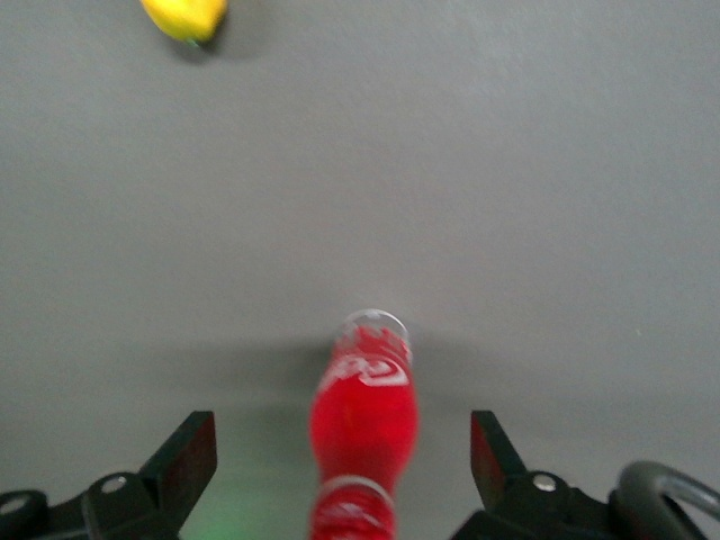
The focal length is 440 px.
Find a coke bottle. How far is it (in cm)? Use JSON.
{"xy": [362, 433], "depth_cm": 15.9}
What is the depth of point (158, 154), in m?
0.289
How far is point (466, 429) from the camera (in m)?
0.320
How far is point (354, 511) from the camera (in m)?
0.118
